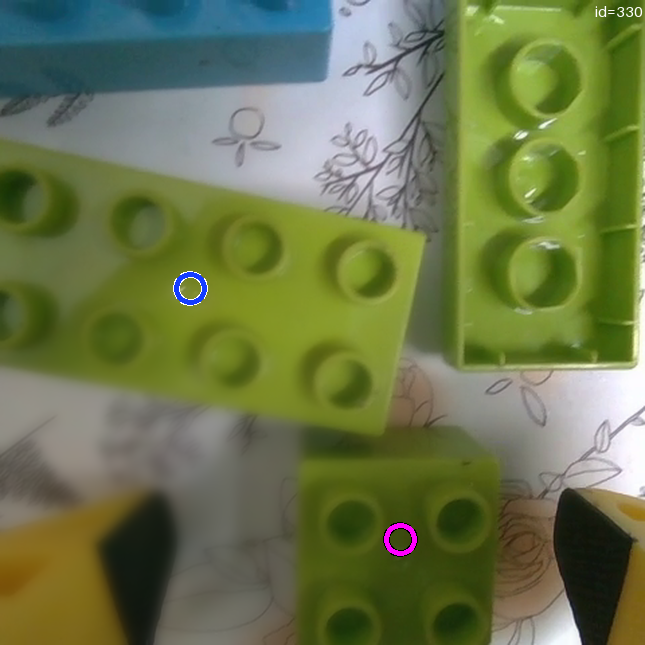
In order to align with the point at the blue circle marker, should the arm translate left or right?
left

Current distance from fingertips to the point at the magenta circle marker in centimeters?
1.6 centimeters

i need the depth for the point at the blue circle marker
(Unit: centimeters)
7.3 centimeters

